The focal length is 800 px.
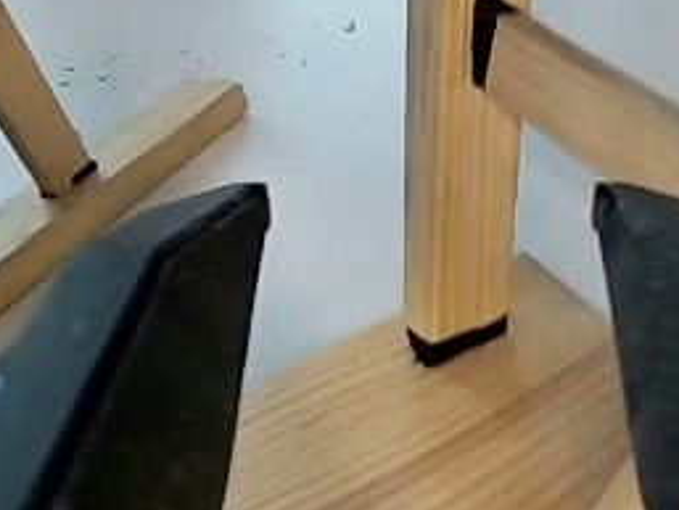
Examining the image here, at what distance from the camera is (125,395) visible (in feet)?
0.219

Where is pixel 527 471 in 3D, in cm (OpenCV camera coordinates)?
(5.3, 6.0, 22.7)

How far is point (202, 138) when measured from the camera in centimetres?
41.9

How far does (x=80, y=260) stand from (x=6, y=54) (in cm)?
26.0

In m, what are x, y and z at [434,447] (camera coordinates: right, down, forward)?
(0.028, 0.055, 0.237)

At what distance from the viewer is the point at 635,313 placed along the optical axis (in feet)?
0.280

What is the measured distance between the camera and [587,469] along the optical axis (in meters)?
0.224

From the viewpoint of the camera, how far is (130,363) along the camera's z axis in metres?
0.068

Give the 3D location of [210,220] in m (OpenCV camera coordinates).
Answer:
(-0.013, -0.004, 0.089)

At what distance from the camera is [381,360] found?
26.6 centimetres

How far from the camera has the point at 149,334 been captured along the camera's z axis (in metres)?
0.071

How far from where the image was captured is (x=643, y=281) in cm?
8.2

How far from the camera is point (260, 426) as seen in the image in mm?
254
